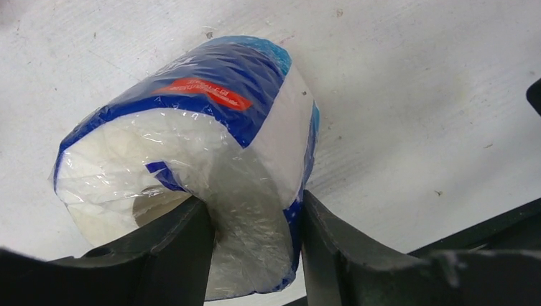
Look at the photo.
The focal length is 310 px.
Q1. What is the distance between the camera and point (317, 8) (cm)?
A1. Approximately 22.0 centimeters.

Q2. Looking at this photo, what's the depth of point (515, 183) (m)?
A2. Approximately 0.238 meters.

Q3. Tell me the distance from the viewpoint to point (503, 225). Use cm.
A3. Approximately 24.5 centimeters.

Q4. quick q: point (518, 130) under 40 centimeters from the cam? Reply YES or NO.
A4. YES.

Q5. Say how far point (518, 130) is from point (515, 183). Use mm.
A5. Approximately 41 millimeters.

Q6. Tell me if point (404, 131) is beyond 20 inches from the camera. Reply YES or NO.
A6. NO.

